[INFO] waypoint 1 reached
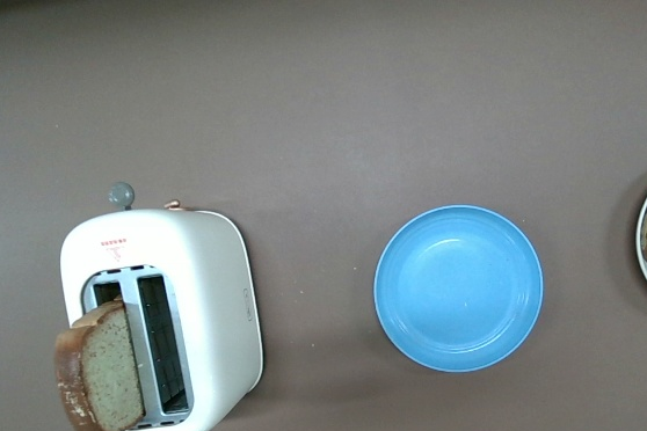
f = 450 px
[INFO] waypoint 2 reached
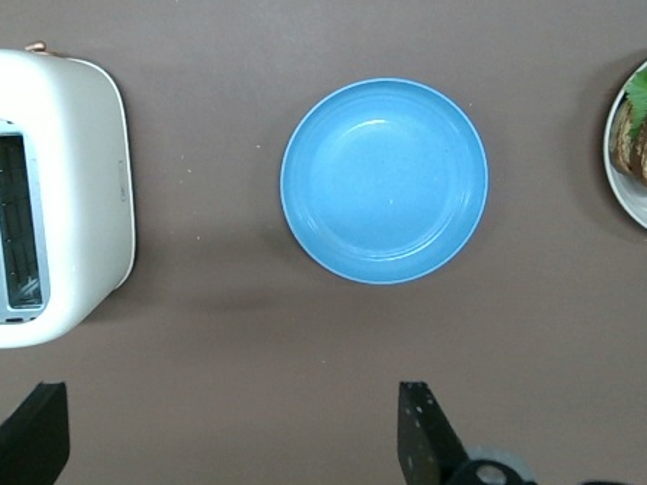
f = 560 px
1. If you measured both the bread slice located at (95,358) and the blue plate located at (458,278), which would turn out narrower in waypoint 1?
bread slice
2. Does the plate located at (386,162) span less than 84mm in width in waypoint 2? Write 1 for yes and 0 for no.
0
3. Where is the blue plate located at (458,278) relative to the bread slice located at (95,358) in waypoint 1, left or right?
right
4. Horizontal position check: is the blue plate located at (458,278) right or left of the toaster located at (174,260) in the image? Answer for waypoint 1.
right
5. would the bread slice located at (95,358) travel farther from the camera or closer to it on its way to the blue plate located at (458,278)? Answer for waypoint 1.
farther
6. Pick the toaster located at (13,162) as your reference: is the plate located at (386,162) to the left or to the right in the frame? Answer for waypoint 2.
right
